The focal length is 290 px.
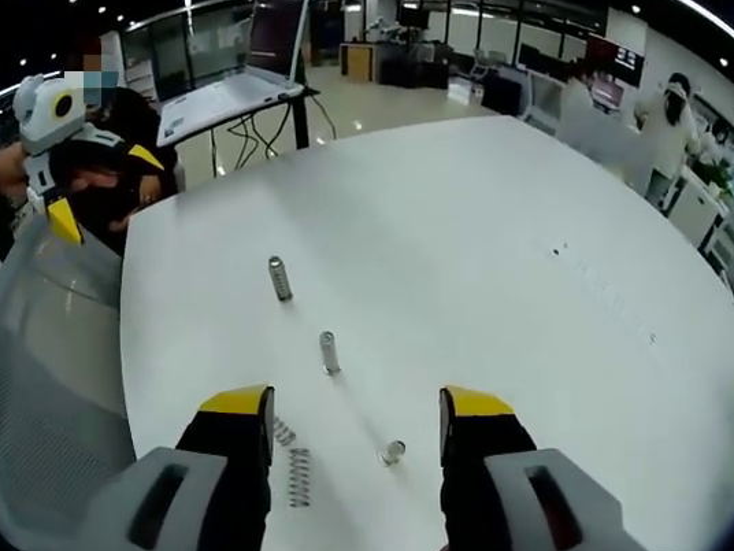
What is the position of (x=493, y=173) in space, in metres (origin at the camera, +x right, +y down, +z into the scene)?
(0.260, -0.204, 0.525)

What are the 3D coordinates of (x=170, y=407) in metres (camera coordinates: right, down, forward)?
(-0.189, 0.132, 0.214)

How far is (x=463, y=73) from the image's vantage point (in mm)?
4084

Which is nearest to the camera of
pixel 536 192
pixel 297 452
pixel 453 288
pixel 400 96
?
pixel 297 452

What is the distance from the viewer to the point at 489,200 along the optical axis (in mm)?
453

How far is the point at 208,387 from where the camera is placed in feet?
0.772

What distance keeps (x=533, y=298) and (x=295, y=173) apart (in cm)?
43.9

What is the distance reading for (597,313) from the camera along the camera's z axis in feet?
0.979

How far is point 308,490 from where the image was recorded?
0.182 meters

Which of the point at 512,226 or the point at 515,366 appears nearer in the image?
the point at 515,366

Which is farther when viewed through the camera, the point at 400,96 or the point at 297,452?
the point at 400,96

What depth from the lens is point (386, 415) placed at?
0.753 ft

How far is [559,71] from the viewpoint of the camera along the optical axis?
3096 mm

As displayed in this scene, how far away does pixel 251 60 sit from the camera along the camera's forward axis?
0.521m

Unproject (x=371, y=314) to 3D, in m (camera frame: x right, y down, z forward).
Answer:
(0.005, 0.041, 0.300)

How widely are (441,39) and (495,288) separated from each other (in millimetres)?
5743

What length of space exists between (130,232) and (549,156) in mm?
990

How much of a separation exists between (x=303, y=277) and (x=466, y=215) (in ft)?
0.854

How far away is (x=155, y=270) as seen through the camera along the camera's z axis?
0.332m

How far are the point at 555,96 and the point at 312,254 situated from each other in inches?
87.82

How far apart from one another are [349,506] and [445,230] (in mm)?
349

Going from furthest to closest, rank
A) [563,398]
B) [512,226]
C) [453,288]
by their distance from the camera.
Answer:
[512,226], [453,288], [563,398]

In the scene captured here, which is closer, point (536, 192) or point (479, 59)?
point (536, 192)
